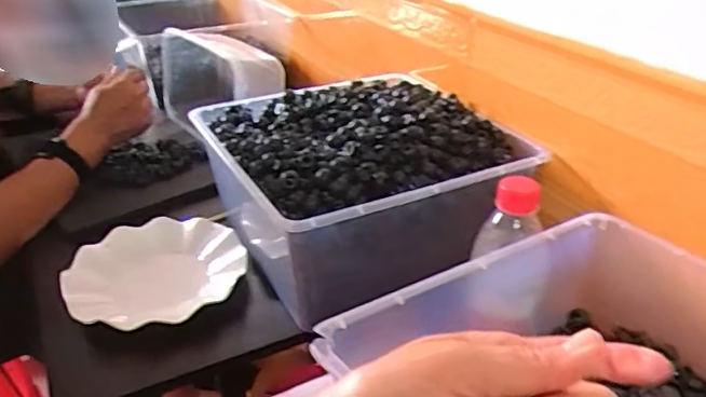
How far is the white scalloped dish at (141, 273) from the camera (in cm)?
64.6
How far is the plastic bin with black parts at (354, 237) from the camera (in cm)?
67.5
